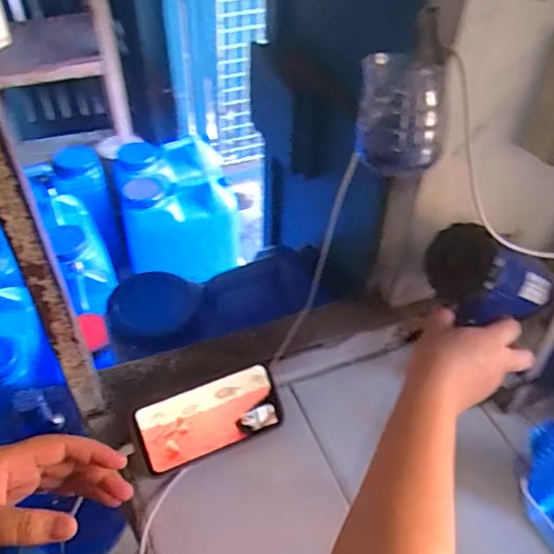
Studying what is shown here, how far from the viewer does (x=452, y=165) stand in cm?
57.1

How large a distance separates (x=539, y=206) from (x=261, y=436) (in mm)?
408

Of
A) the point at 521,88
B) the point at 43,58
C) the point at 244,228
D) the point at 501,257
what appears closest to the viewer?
the point at 501,257

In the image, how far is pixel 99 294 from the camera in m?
1.308

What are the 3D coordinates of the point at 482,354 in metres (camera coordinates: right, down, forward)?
(0.178, 0.067, 0.492)

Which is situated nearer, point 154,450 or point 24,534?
point 24,534

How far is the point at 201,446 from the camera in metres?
0.601

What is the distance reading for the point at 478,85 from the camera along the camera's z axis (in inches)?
19.99

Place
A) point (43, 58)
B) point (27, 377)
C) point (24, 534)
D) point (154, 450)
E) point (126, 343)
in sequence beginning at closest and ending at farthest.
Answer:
point (24, 534) → point (154, 450) → point (126, 343) → point (27, 377) → point (43, 58)

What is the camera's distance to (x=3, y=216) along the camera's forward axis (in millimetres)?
396

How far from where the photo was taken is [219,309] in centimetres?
70.6

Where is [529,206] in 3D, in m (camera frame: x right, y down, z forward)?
(0.287, -0.081, 0.648)

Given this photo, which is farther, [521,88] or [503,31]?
[521,88]

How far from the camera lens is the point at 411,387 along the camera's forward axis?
45.4cm

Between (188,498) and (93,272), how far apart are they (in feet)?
2.738

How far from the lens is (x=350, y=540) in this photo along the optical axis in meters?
0.360

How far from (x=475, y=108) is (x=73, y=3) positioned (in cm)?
148.5

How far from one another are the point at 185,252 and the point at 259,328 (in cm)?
104.8

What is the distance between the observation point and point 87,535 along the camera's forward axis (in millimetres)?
1230

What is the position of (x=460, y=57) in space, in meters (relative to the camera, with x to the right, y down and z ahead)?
(0.155, -0.185, 0.480)

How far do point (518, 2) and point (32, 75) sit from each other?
1.201m

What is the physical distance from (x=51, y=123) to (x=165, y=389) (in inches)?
64.10
